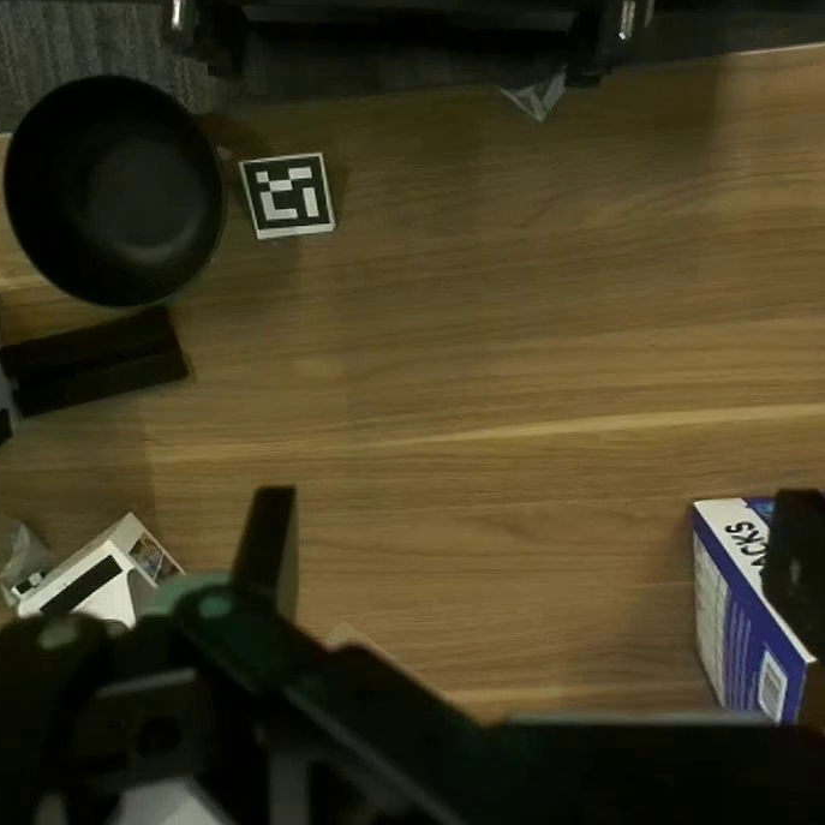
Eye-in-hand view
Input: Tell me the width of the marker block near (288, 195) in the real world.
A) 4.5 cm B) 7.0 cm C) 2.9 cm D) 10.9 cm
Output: B
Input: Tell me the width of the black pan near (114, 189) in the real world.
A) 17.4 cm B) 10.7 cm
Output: A
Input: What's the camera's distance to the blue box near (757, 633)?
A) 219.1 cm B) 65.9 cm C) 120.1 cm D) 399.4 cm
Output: B
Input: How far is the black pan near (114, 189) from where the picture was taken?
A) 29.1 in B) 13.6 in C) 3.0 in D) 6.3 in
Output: A
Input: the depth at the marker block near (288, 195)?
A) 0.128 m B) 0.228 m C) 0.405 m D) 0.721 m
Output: D
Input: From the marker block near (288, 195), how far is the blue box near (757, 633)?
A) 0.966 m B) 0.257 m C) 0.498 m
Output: C
